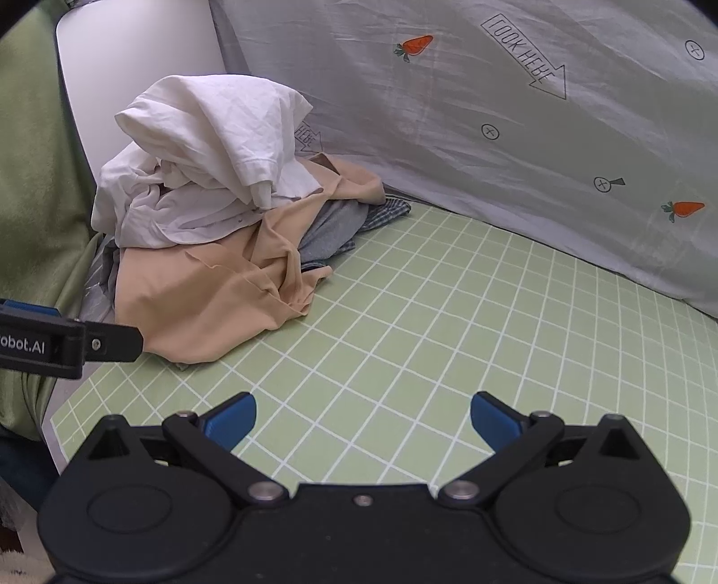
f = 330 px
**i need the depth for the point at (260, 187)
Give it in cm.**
30.4 centimeters.

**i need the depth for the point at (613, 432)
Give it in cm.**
6.9 centimeters.

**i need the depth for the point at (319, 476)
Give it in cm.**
25.2 centimeters.

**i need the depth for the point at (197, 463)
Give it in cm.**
6.4 centimeters.

